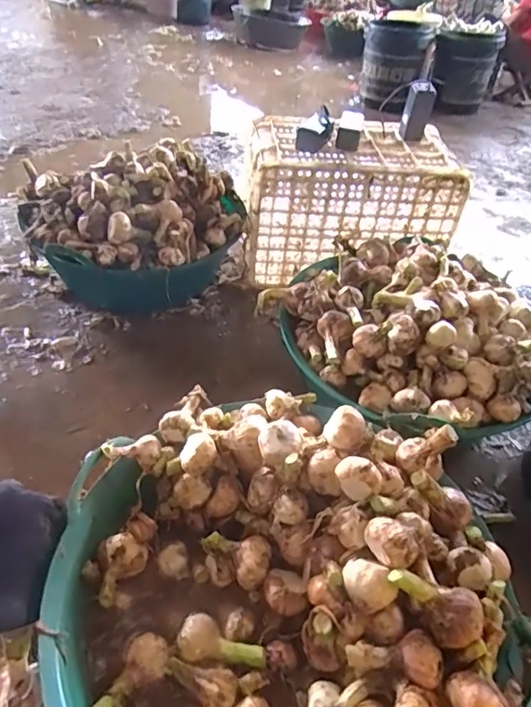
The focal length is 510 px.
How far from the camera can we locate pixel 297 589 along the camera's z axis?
604mm

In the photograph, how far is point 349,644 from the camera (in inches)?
21.42

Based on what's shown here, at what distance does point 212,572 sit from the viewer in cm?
64.9

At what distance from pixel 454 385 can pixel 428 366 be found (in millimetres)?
52

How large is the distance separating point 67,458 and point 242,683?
505mm

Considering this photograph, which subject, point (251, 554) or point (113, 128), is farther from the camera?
point (113, 128)

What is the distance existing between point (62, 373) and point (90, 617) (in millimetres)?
558

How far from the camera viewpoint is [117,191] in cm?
111.2

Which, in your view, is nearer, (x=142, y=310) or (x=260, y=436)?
(x=260, y=436)

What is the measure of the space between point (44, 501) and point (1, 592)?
11.1cm

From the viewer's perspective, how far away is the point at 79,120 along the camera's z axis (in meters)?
2.248

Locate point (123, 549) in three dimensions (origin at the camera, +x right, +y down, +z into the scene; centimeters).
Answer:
(-17.4, 24.0, 62.6)

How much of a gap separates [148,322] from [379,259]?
0.556 m

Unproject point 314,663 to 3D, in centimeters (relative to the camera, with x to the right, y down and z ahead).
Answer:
(5.6, 35.4, 58.3)

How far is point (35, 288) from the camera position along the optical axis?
4.208 ft

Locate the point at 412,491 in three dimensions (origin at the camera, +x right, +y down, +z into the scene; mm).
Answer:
(183, 173, 639)

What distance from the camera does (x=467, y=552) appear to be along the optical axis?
586 millimetres

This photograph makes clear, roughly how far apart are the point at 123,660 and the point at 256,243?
0.926 meters

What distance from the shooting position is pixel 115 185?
1153 mm

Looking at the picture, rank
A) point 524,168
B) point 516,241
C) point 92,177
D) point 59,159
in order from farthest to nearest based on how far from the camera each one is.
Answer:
point 524,168, point 59,159, point 516,241, point 92,177

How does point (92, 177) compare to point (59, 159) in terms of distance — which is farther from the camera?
point (59, 159)

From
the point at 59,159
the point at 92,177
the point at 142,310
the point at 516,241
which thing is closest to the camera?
the point at 92,177

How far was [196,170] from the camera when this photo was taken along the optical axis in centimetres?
120.4
